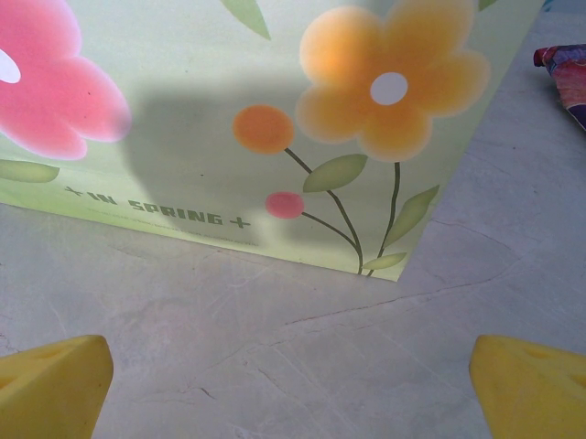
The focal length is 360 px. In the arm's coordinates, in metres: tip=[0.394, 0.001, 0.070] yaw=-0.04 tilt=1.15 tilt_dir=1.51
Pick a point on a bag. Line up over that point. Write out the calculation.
Bag: at (291, 130)
Where the gripper would land: (284, 404)
Offset right in the image ≈ -0.001 m
Offset up in the image ≈ 0.051 m
Image right, in the arm's axes = (cos(yaw), sin(yaw)) = (cos(-0.04), sin(-0.04)) = (0.999, -0.040)
Image up, in the arm's axes = (-sin(yaw), cos(yaw)) = (0.040, 0.999)
Move = offset right × image right + offset up × image up = -0.001 × (0.999, -0.040) + 0.051 × (0.040, 0.999) = (0.001, 0.051) m
New position = tip + move = (0.394, 0.001) + (0.001, 0.051) = (0.395, 0.052) m
Length of the move = √(0.001² + 0.051²) = 0.051 m
Lined up before moving (within 0.02 m)? 0.051 ≥ 0.02, so no
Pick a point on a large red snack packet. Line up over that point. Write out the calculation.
Large red snack packet: at (564, 61)
Where the gripper would land: (284, 404)
Offset right in the image ≈ 0.193 m
Offset up in the image ≈ 0.210 m
Image right, in the arm's axes = (cos(yaw), sin(yaw)) = (cos(-0.04), sin(-0.04)) = (0.999, -0.040)
Image up, in the arm's axes = (-sin(yaw), cos(yaw)) = (0.040, 0.999)
Move = offset right × image right + offset up × image up = 0.193 × (0.999, -0.040) + 0.210 × (0.040, 0.999) = (0.201, 0.202) m
New position = tip + move = (0.394, 0.001) + (0.201, 0.202) = (0.595, 0.203) m
Length of the move = √(0.201² + 0.202²) = 0.285 m
Lined up before moving (within 0.02 m)? 0.285 ≥ 0.02, so no
